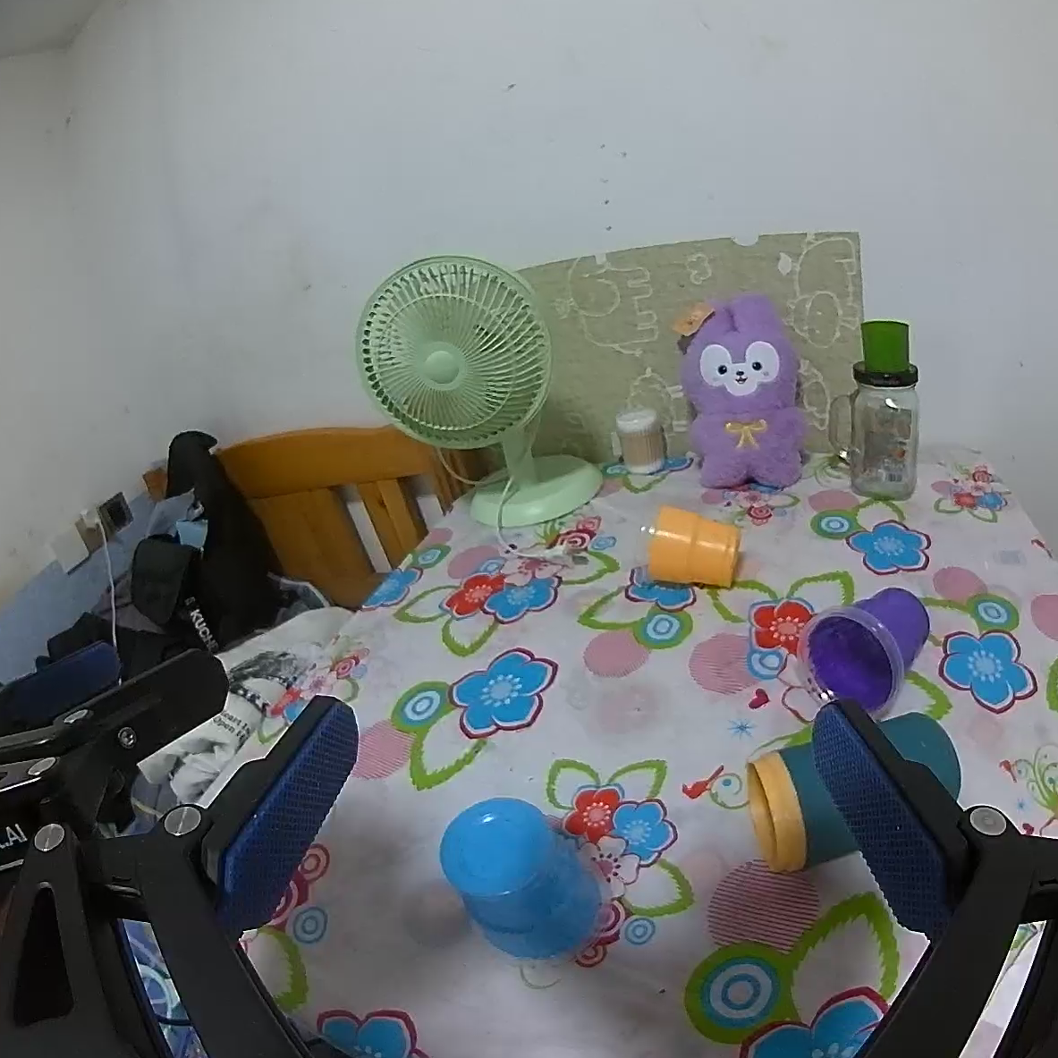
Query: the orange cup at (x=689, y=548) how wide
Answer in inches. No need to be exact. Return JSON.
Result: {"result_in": 3}
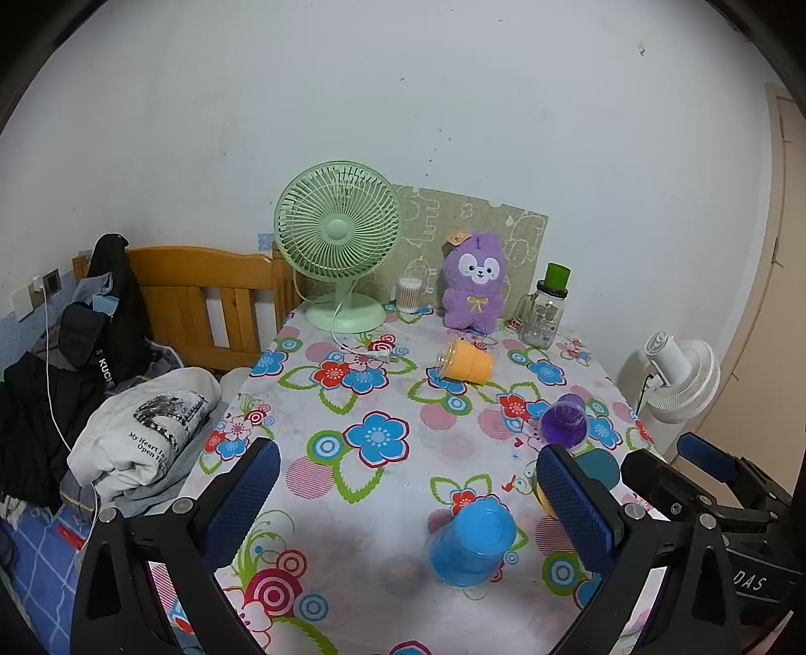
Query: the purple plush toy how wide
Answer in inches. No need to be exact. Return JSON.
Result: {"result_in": 5}
